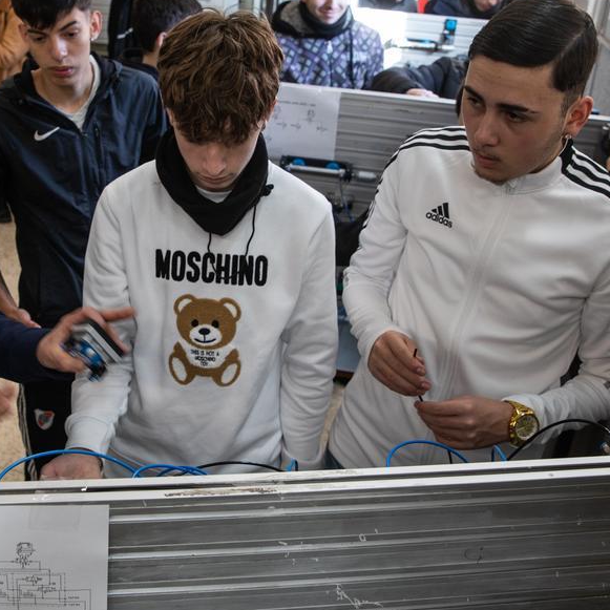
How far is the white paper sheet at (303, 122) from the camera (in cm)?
243.2
